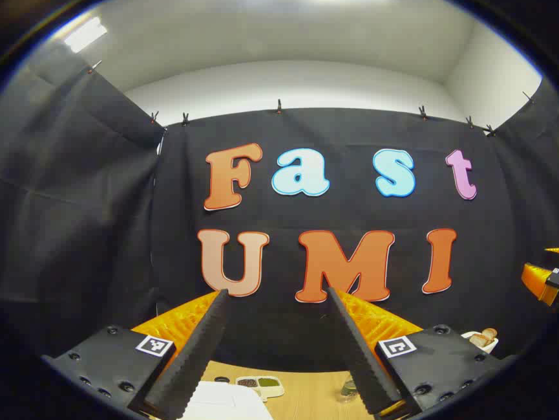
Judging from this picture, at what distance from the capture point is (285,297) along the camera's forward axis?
51.5cm

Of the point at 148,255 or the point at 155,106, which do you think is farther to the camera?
the point at 155,106

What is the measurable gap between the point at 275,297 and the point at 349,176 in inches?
16.98

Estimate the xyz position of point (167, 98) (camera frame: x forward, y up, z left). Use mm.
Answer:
(1014, 823, 734)

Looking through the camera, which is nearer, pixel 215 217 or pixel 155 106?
pixel 215 217

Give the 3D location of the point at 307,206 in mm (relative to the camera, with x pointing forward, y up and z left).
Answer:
(555, 10, -75)

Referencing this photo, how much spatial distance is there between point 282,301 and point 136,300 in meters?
0.50

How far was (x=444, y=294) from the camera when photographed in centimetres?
42.6

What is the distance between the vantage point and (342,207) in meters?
0.54

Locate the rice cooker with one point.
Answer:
(223, 411)

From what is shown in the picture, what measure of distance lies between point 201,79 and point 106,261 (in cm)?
128.1

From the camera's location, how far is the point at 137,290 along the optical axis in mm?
530

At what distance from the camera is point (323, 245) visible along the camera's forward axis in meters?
0.52

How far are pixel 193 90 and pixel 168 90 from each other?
218mm

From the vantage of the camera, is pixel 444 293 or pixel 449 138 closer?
pixel 444 293

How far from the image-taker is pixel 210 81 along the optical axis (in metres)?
1.02

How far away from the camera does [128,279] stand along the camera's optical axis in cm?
51.0

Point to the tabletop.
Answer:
(311,402)

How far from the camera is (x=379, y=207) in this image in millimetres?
514
